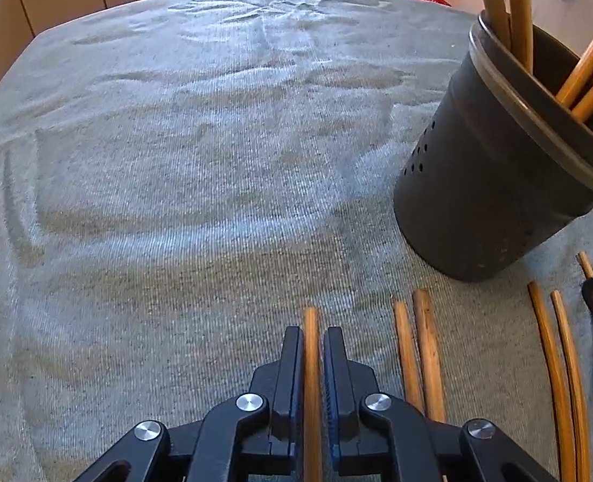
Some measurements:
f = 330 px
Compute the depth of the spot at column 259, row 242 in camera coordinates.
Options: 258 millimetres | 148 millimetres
148 millimetres
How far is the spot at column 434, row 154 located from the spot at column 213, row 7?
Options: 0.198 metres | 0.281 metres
0.281 metres
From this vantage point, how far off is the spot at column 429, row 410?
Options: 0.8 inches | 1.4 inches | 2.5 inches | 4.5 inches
4.5 inches
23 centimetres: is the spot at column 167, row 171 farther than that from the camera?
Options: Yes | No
No
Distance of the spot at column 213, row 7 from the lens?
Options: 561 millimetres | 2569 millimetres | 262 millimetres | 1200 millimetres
262 millimetres
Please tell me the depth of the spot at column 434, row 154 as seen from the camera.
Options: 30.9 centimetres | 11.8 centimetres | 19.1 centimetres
11.8 centimetres
